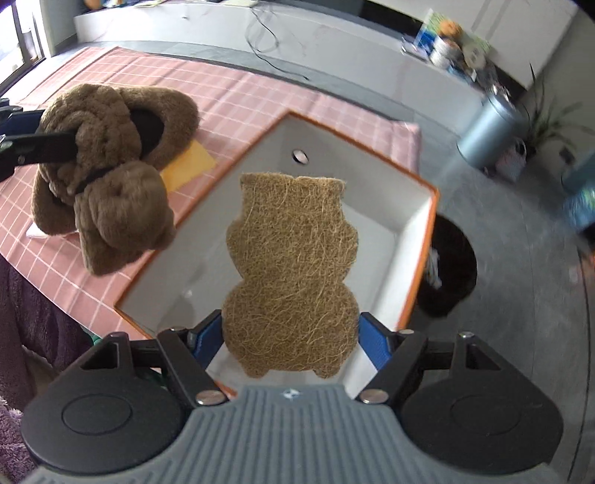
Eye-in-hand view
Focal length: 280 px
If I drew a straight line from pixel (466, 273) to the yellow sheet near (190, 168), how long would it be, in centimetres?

Just about 68.8 cm.

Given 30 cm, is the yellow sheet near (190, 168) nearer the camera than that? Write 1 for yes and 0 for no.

0

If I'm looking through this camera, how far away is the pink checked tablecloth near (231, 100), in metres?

I'd estimate 0.488 m.

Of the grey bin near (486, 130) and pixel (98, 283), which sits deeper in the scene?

The grey bin near (486, 130) sits farther back.

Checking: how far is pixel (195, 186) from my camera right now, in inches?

That's 15.2 in.

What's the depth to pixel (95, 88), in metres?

0.119 m, roughly.

